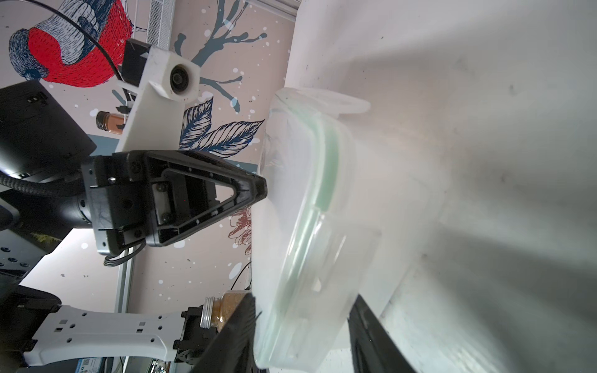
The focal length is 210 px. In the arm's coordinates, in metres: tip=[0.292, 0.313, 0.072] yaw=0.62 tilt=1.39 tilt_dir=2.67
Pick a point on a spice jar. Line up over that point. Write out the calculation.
Spice jar: pixel (218, 308)
Going straight down, the gripper lands at: (412, 311)
Error right in the image ≈ -0.317 m
Error up in the image ≈ 0.024 m
Image right, in the arm's axes = (cos(yaw), sin(yaw)) = (cos(0.62), sin(0.62)) = (0.814, 0.581)
Image up, in the arm's axes = (-sin(yaw), cos(yaw)) = (-0.581, 0.814)
Move = error right × image right + error up × image up = -0.317 × (0.814, 0.581) + 0.024 × (-0.581, 0.814) = (-0.272, -0.165) m
Target = tip + move = (0.292, 0.313) + (-0.272, -0.165) = (0.020, 0.148) m
Distance to move = √((-0.272)² + (-0.165)²) = 0.318 m
Already lined up (within 0.02 m)? 0.318 ≥ 0.02, so no
